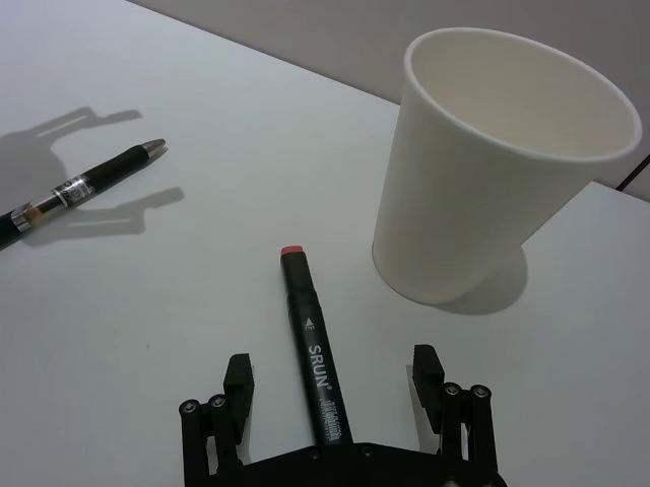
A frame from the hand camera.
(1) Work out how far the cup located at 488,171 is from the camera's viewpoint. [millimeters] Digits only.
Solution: 129
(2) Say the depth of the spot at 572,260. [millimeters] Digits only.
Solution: 258
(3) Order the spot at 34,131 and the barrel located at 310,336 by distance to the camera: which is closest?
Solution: barrel located at 310,336
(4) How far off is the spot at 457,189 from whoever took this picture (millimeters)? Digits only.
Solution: 142
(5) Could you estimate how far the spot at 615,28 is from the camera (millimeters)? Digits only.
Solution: 239
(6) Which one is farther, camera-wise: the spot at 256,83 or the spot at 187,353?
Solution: spot at 256,83
